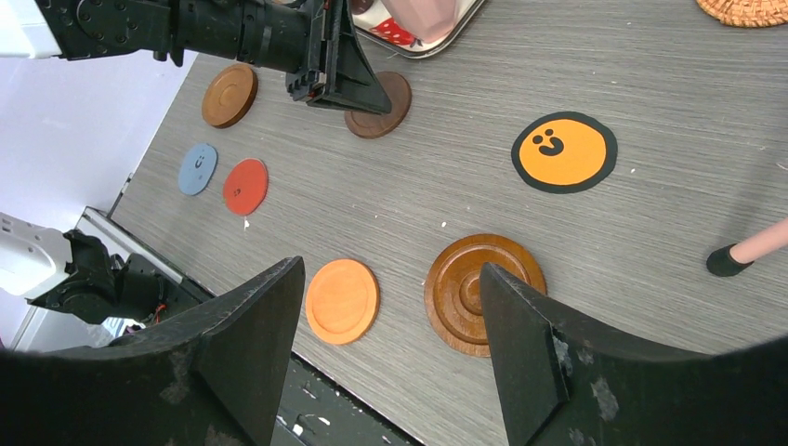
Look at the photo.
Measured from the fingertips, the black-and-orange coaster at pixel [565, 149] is 286 millimeters away.
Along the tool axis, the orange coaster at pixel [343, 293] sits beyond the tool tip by 133 millimeters.
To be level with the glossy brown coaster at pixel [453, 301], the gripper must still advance 98 millimeters.
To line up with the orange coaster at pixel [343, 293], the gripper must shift left.
